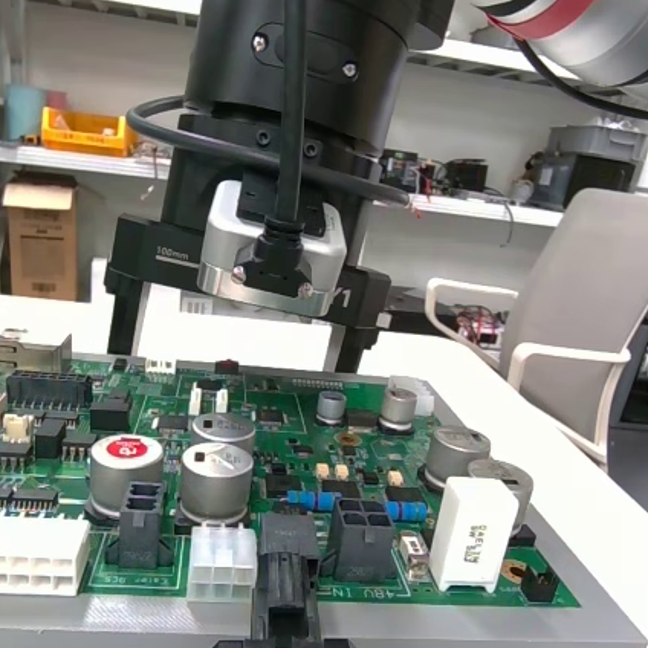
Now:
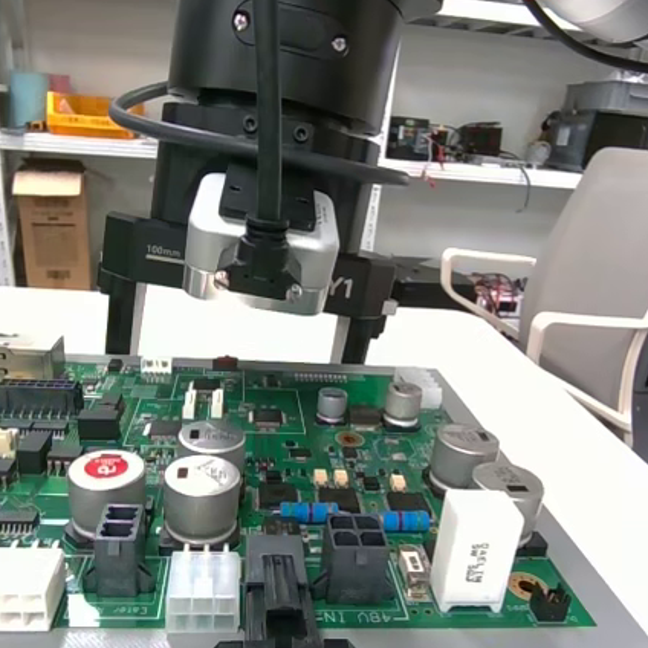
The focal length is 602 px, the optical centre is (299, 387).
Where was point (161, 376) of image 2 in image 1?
[164, 376]
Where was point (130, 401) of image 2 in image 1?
[137, 397]
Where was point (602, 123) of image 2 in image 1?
[583, 165]
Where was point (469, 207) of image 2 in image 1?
[454, 239]
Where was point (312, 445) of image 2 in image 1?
[313, 443]
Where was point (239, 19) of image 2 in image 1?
[257, 40]
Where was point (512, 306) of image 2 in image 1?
[493, 338]
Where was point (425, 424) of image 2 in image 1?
[418, 429]
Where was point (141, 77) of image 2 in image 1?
[137, 97]
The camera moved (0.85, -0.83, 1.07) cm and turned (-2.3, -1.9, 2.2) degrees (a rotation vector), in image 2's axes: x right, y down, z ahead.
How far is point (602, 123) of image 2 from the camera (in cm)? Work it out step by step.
In image 1: (583, 165)
Lens distortion: small
Corrected for the turn = (583, 165) rotated by (2.3, 1.9, -2.2) degrees = (603, 122)
Disparity in x = 603 - 602 = 1 px, too small to triangulate
Estimated depth ≈ 243.1 cm
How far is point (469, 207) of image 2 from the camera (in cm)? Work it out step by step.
In image 1: (454, 239)
Lens distortion: small
Corrected for the turn = (454, 239) rotated by (2.3, 1.9, -2.2) degrees = (471, 205)
Disparity in x = 471 - 469 = 2 px, too small to triangulate
Estimated depth ≈ 276.0 cm
